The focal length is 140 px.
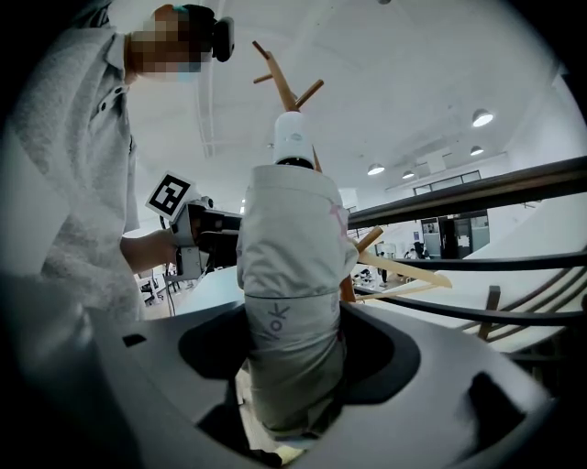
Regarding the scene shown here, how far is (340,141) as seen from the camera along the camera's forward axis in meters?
3.190

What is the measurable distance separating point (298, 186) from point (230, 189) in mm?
3885

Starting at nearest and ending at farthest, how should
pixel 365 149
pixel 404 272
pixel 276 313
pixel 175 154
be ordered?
1. pixel 276 313
2. pixel 404 272
3. pixel 175 154
4. pixel 365 149

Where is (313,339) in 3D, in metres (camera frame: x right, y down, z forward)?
(0.009, 0.055, 0.062)

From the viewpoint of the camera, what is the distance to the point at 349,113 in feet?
7.581

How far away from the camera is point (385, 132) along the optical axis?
2.802m

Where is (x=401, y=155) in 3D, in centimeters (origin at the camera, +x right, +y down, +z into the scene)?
(364.4, -274.2, 371.8)

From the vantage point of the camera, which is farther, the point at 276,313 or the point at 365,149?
the point at 365,149

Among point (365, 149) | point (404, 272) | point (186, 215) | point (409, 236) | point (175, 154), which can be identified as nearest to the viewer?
point (186, 215)

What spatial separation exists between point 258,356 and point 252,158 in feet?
12.867

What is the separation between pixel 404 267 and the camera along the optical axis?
22.6cm

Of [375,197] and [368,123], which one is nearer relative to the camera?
[368,123]

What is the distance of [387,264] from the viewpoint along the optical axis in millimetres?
242

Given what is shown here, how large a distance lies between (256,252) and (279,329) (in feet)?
0.135

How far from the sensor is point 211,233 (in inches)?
7.31

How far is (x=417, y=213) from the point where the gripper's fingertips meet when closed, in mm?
478

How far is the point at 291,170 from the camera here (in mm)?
72

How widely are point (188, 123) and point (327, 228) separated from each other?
3256 mm

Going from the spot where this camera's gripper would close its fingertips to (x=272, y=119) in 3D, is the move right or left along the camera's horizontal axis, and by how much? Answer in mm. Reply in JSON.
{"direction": "left", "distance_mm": 463}

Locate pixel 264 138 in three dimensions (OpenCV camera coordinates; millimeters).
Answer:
(-725, -2231, 2813)

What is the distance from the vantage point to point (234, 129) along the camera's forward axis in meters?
2.338

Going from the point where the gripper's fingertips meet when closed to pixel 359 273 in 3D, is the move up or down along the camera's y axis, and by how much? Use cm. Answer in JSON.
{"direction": "down", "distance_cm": 152.0}

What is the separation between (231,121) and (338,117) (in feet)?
7.390

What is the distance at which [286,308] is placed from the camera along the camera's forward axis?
0.207 feet

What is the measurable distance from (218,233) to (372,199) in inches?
257.55

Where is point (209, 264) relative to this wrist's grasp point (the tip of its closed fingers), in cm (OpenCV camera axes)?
(-13.6, -0.3, 10.0)
